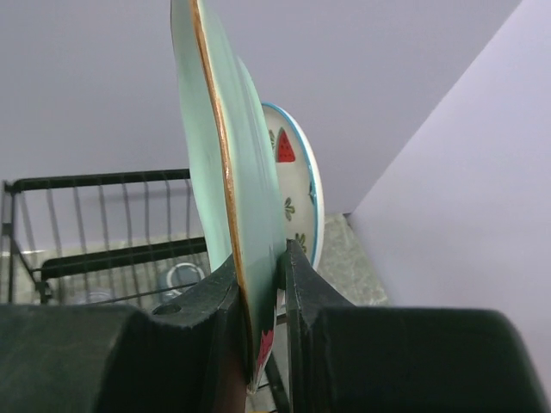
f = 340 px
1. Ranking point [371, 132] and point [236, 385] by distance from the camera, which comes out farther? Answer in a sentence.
Of the two, point [371, 132] and point [236, 385], the farther is point [371, 132].
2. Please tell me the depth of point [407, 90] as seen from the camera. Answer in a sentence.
The scene depth at point [407, 90] is 535 millimeters.
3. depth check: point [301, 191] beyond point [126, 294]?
no
